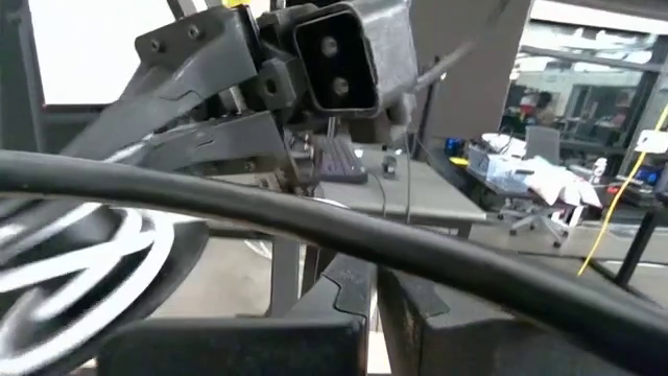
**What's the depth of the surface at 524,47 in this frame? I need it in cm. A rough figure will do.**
325 centimetres

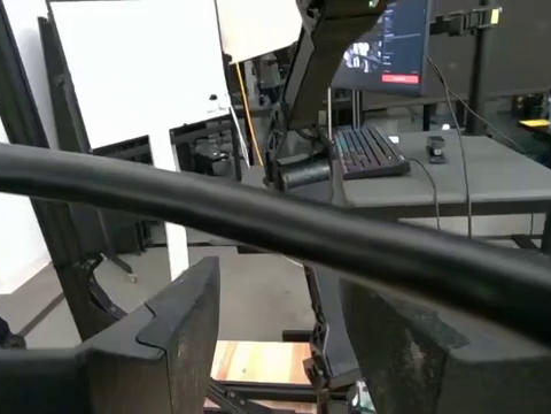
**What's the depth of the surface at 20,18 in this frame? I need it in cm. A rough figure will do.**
221 centimetres

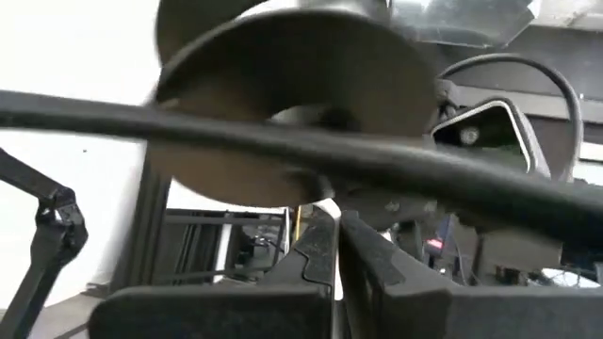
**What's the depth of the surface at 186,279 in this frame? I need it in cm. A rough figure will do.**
257 centimetres

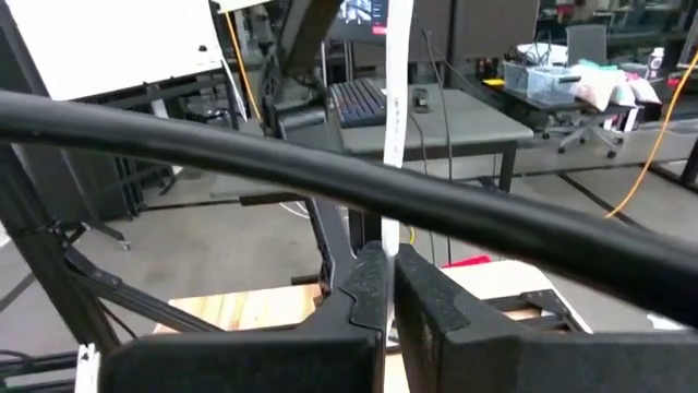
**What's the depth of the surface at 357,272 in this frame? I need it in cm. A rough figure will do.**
8 centimetres

